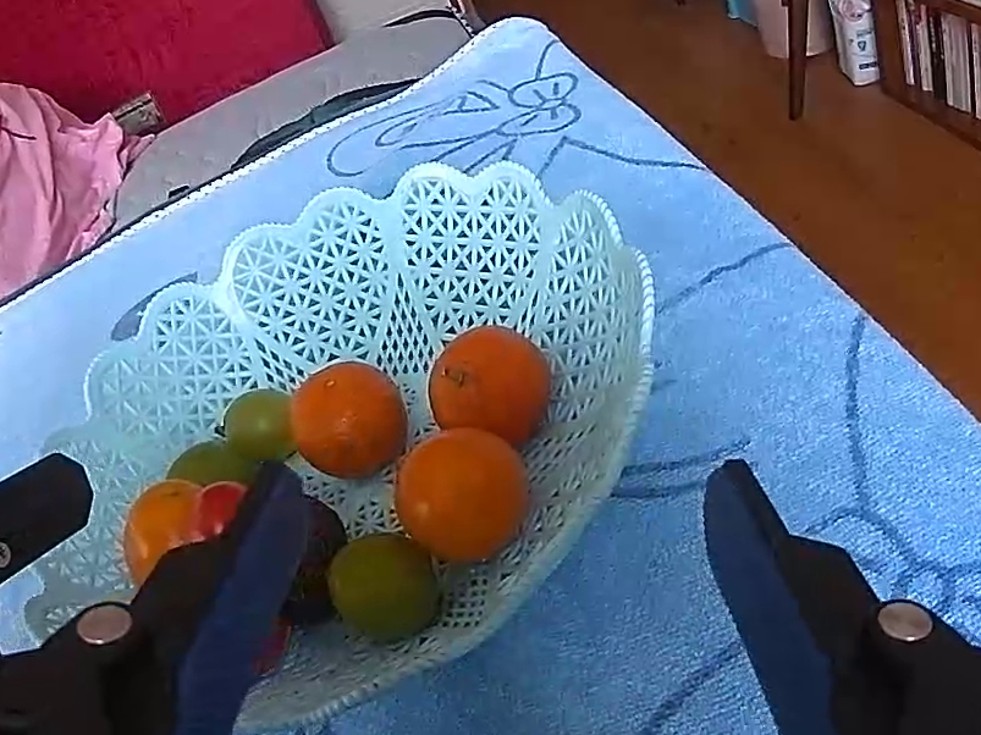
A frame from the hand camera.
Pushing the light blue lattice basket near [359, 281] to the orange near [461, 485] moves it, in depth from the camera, closer
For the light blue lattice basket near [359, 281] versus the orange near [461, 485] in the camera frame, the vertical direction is up.
